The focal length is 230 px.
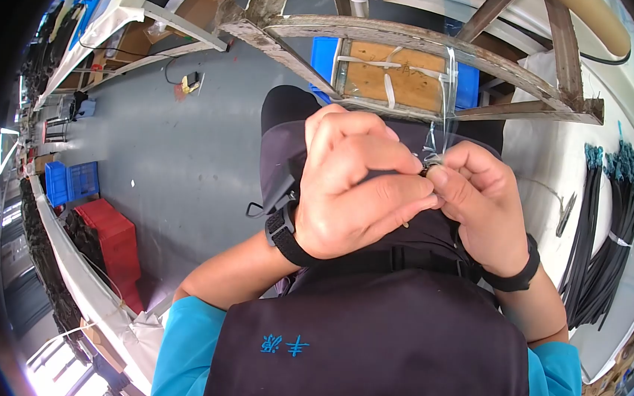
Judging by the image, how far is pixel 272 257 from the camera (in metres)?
0.21

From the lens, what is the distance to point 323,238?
148 millimetres

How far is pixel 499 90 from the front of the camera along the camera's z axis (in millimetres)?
579

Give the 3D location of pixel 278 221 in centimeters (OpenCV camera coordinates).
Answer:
(-3.5, 2.1, 20.3)

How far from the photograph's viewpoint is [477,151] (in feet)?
0.46

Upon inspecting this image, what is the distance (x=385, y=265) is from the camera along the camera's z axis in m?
0.24

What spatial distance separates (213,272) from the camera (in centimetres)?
23.5

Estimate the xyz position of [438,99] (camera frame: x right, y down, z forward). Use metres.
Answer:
(0.326, -0.275, 0.521)

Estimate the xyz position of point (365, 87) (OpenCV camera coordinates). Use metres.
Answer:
(0.126, -0.304, 0.566)

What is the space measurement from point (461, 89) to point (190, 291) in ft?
2.59

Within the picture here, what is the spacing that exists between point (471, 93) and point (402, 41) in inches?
23.28

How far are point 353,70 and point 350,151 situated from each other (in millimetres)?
556

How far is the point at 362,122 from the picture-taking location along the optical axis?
13.3 centimetres

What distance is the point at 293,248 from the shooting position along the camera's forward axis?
0.20 meters

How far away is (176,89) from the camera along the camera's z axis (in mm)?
1117

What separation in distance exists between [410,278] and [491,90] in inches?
35.07
